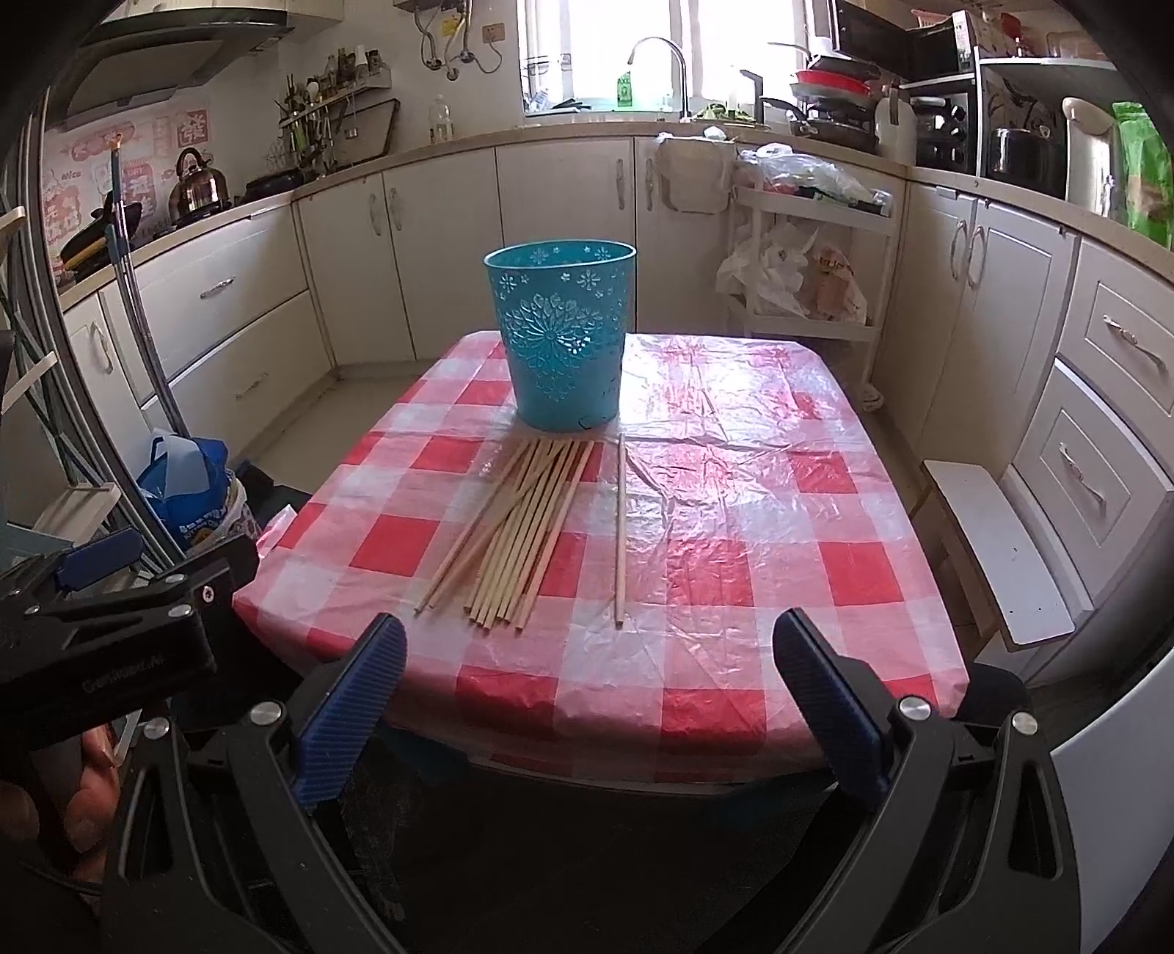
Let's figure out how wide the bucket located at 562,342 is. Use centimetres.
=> Somewhere near 10.7 centimetres.
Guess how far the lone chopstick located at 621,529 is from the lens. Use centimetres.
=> Estimated at 31.4 centimetres.
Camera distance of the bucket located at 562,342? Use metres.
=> I'd say 0.350 metres.
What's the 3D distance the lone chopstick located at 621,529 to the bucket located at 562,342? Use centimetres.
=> roughly 15.7 centimetres
